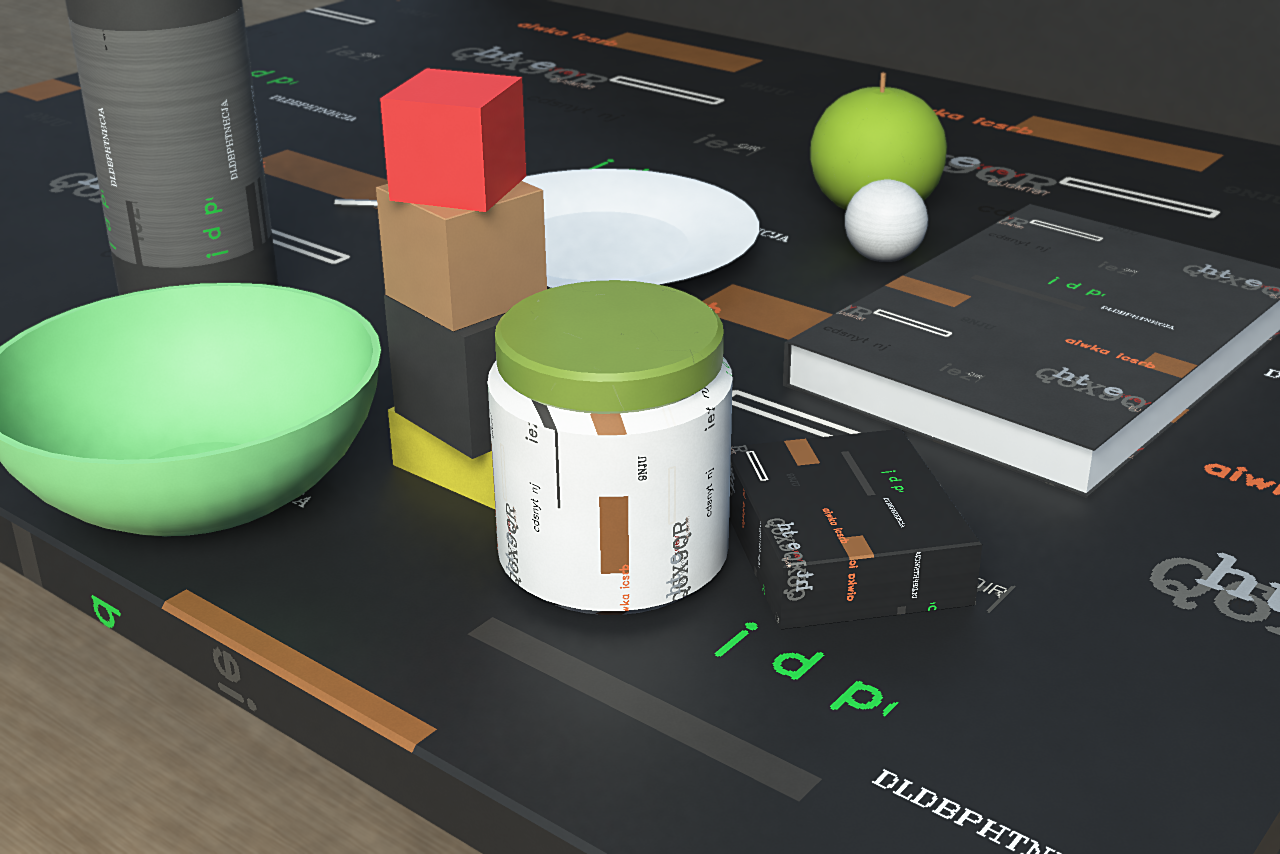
**Question:** Work out how far the jar at (611, 445) is from the camera's viewpoint.
**Answer:** Estimated at 52 centimeters.

**Question:** Less than 140 centimeters between the lens and the plate at (638, 226)?
**Answer:** Yep.

**Question:** Based on this photo, what's the distance between point (18, 417) and the jar at (611, 445)?
**Answer:** Somewhere around 26 centimeters.

